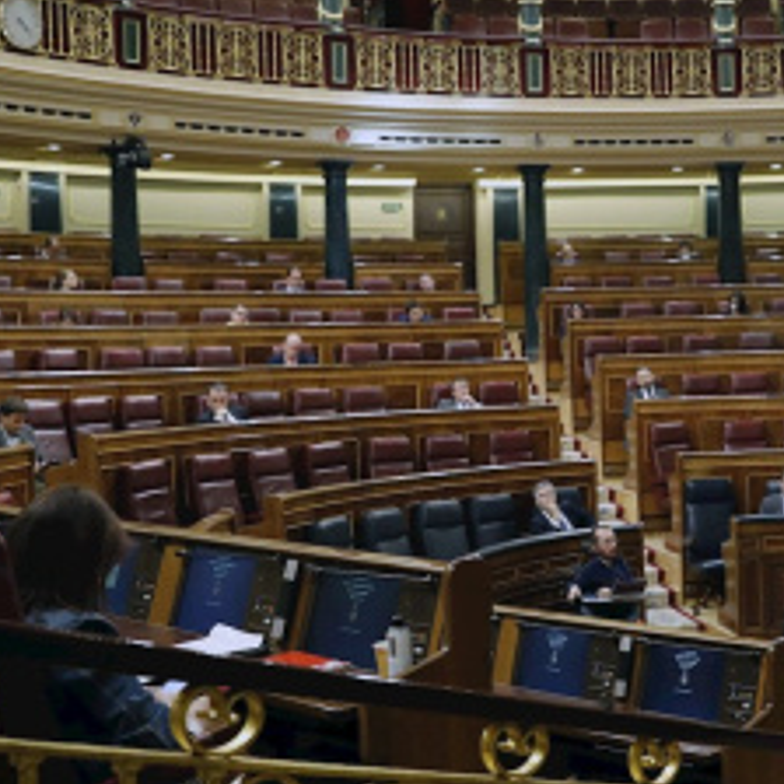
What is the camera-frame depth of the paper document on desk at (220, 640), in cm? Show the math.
Edges: (176, 646), (263, 636)
Actual size across the line of sight ~ 21.5 cm
Size in pixels = sqrt((263 - 176)**2 + (646 - 636)**2) = 88 px
Focal length ~ 1310 px
Depth = focal length * actual size / size in pixels = 1310 * 21.5 / 88 = 320.1 cm
